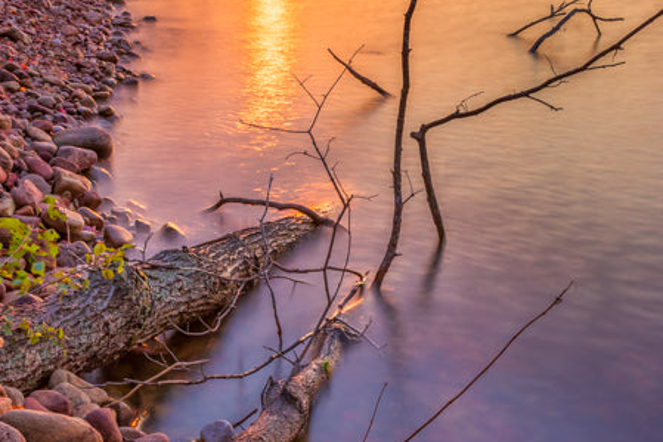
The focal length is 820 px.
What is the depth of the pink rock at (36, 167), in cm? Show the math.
Endpoints: (23, 159), (53, 173)
True size ≈ 33.8 cm
Apparent size = sqrt((53 - 23)^2 + (173 - 159)^2) = 33 px
Depth = focal length * true size / apparent size = 820 * 33.8 / 33 = 839.9 cm
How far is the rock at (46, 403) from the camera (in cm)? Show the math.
Endpoints: (27, 397), (70, 407)
True size ≈ 24.4 cm
Apparent size = sqrt((70 - 27)^2 + (407 - 397)^2) = 44 px
Depth = focal length * true size / apparent size = 820 * 24.4 / 44 = 454.7 cm
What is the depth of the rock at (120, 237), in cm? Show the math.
Endpoints: (102, 237), (133, 237)
True size ≈ 28.3 cm
Apparent size = 133 - 102 = 31 px
Depth = focal length * true size / apparent size = 820 * 28.3 / 31 = 748.6 cm
